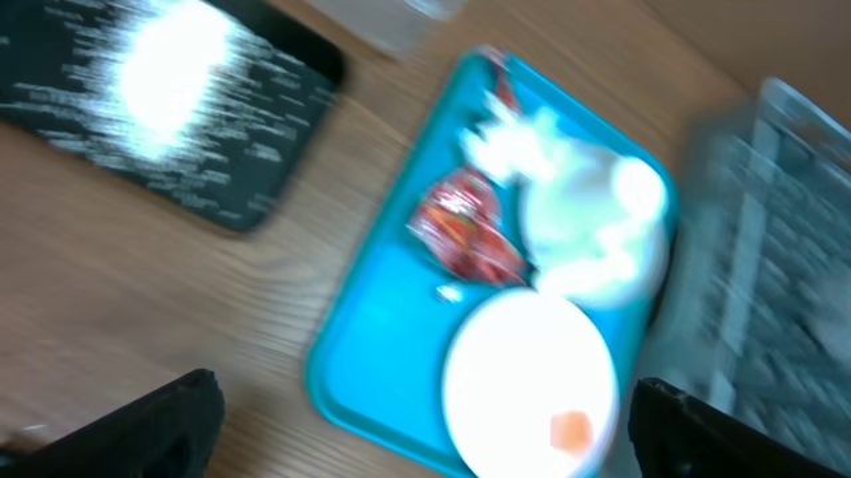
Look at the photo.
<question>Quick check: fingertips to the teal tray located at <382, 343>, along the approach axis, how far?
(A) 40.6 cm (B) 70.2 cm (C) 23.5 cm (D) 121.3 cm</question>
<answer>C</answer>
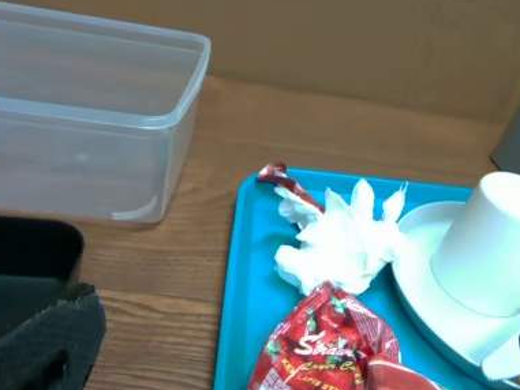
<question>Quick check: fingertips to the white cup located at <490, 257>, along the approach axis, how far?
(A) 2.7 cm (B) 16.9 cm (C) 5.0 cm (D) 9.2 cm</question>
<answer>B</answer>
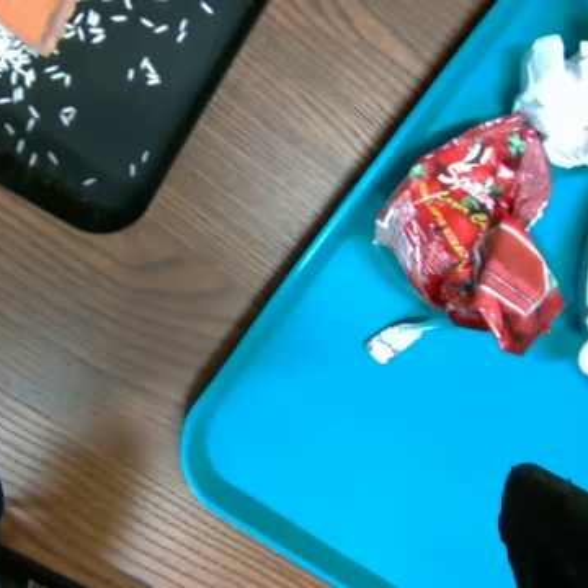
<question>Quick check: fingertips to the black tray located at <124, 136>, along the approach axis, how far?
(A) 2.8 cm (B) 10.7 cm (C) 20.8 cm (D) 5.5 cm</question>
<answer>C</answer>
